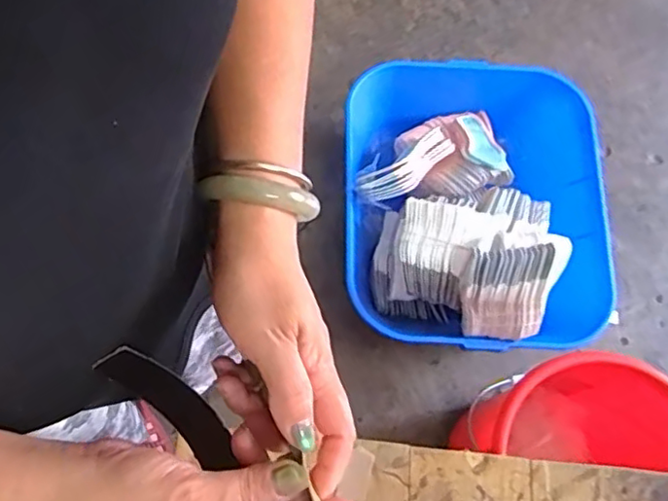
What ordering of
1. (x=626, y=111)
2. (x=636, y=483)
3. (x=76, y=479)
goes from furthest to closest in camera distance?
(x=626, y=111), (x=636, y=483), (x=76, y=479)

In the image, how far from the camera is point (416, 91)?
1447 mm

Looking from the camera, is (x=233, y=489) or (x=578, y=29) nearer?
(x=233, y=489)

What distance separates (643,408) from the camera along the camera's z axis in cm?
113.5

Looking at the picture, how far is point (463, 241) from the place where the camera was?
1.226 m

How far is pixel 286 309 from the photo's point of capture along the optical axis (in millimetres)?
322

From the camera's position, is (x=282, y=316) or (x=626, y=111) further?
(x=626, y=111)

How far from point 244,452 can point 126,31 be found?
0.736ft

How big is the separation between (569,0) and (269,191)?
1.624 meters

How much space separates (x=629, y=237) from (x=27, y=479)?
1.503 m

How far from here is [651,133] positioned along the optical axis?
5.298 ft

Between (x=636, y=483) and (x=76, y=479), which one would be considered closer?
(x=76, y=479)

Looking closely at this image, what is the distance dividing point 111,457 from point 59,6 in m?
0.218

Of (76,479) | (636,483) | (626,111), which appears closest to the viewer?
(76,479)

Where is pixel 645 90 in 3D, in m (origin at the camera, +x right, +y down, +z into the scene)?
(0.709, -0.372, 1.646)

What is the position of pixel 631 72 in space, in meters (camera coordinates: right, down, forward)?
(0.694, -0.426, 1.681)

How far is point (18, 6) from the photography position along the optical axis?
167mm

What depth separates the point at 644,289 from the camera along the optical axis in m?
1.524

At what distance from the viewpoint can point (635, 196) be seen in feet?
5.129

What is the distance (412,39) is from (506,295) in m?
0.758

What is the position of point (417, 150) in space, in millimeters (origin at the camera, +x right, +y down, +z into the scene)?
(158, -205, 1355)

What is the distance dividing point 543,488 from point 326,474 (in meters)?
0.405

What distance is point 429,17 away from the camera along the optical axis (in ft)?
5.393
